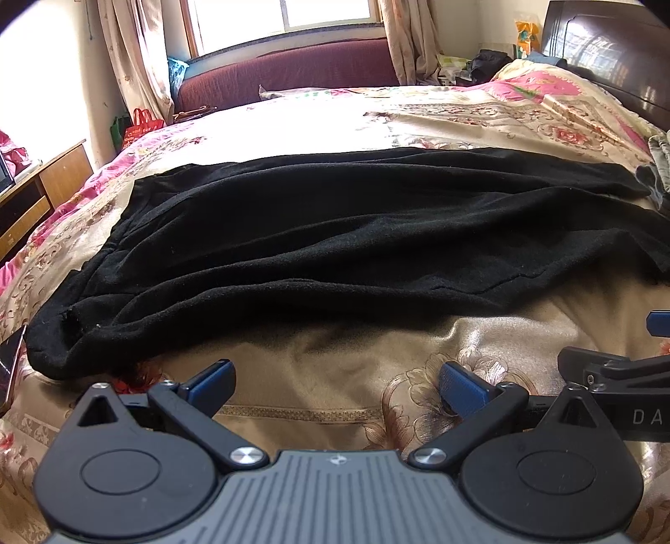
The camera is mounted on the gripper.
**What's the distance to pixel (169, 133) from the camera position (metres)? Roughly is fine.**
0.98

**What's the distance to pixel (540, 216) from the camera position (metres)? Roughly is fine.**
0.22

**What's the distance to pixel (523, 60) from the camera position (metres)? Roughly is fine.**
0.95

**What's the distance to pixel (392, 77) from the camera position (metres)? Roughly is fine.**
1.78

